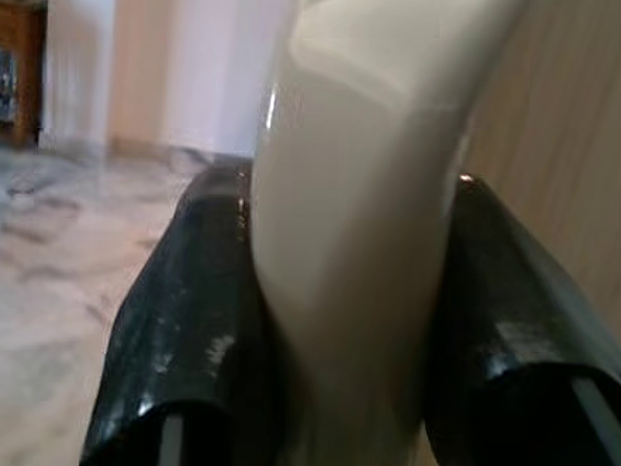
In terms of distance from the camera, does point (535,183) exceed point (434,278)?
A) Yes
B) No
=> A
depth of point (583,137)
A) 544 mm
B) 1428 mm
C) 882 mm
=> C
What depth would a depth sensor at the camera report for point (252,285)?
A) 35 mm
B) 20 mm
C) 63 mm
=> C
